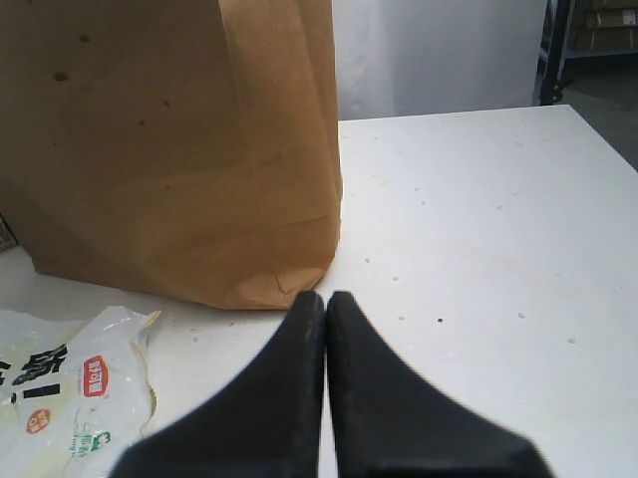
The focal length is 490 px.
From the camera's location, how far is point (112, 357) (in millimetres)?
319

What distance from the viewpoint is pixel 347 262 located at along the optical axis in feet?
1.413

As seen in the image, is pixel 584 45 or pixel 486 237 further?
pixel 584 45

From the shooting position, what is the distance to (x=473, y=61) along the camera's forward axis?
32.58 inches

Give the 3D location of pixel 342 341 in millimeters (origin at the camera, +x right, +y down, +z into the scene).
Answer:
(5, 23, 90)

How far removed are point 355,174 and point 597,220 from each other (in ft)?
0.808

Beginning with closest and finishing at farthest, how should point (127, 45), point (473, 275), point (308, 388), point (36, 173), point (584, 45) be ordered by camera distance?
point (308, 388), point (127, 45), point (36, 173), point (473, 275), point (584, 45)

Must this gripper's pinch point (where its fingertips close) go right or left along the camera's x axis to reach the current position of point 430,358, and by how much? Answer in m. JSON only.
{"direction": "right", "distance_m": 0.075}

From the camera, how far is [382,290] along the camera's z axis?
1.304 feet

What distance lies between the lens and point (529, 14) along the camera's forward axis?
0.814 meters

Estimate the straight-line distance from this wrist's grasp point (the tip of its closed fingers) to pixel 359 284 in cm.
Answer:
28.8

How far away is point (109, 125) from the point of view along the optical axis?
0.296 m

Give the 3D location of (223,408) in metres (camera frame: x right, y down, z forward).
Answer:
(-0.013, 0.026, 0.067)

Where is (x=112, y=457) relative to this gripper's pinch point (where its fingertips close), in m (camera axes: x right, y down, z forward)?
(-0.115, 0.098, 0.153)

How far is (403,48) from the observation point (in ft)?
2.585

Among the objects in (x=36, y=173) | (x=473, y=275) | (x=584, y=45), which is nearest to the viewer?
(x=36, y=173)

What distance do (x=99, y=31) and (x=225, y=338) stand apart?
0.221 meters

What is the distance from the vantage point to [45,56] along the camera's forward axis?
0.878 ft

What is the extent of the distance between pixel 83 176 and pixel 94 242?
70 mm

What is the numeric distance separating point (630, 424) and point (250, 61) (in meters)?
0.305

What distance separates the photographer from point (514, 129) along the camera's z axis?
0.636 metres

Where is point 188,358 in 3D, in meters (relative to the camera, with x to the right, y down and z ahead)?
(-0.092, 0.100, 0.353)

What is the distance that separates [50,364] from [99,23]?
0.215m

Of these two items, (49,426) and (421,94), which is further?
(421,94)

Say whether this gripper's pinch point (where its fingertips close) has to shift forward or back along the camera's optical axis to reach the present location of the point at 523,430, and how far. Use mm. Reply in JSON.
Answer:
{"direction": "forward", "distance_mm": 167}

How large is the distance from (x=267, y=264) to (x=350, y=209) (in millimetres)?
150
